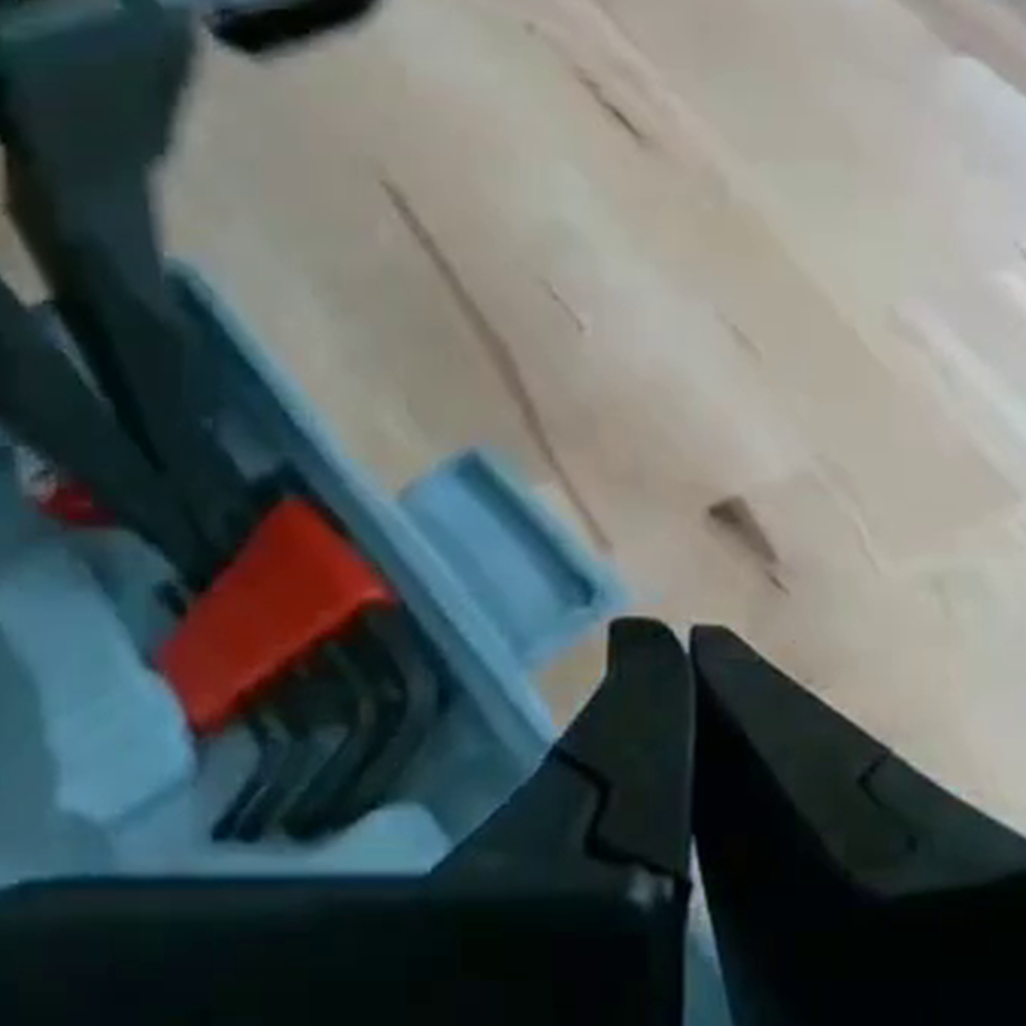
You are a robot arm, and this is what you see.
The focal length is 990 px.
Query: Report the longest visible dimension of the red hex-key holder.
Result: 4 cm, roughly.
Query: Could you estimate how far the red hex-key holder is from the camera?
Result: Maybe 16 cm.
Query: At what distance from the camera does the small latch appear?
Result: Roughly 16 cm from the viewpoint.
